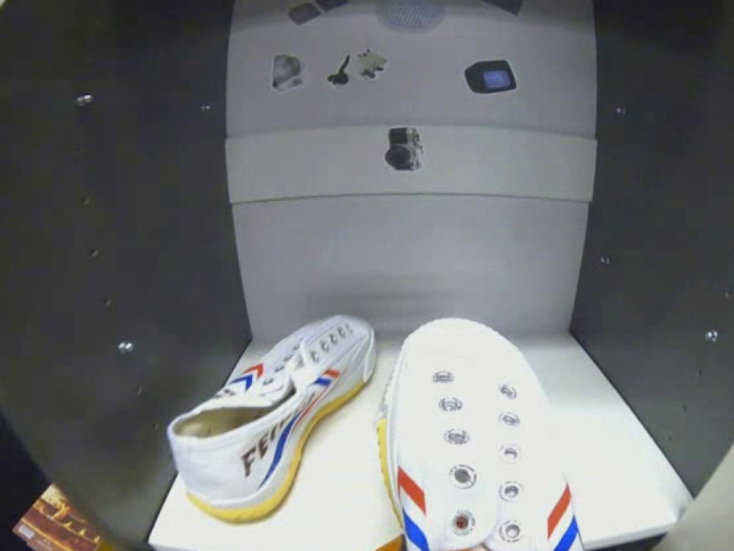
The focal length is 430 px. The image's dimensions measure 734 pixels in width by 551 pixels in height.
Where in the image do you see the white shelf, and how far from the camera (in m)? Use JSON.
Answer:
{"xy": [623, 465], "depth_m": 0.229}

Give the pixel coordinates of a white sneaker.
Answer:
(473, 452)

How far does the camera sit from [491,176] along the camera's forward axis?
0.381 m

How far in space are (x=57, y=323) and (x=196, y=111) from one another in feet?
0.753

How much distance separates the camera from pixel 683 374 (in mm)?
224

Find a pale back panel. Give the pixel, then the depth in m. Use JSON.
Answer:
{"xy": [412, 107], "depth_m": 0.368}

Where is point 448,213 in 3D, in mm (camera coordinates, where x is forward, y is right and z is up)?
(398, 74, 68)

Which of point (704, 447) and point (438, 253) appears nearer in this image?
point (704, 447)

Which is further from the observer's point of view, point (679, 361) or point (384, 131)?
point (384, 131)

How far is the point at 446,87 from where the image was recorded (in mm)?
358

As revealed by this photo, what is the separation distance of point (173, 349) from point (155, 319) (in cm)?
3.3

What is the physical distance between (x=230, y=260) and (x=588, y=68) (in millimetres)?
401

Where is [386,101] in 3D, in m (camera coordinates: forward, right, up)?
(0.367, 0.012, 0.184)

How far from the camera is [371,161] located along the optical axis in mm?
386

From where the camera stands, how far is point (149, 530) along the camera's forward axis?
0.198m

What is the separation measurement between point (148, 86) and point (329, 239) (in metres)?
0.237

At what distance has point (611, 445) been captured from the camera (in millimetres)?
250

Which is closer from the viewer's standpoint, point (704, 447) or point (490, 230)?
point (704, 447)

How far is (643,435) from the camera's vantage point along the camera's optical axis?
254 millimetres

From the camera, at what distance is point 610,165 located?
0.333 m
